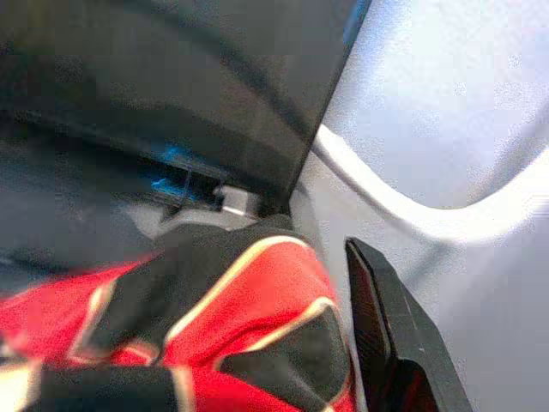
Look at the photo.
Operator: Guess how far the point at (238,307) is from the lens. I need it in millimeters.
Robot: 89 mm
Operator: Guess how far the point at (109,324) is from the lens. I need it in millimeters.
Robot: 90 mm
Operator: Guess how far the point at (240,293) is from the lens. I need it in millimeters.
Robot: 92 mm
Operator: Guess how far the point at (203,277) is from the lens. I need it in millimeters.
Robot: 97 mm
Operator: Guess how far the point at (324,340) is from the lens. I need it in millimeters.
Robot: 82 mm
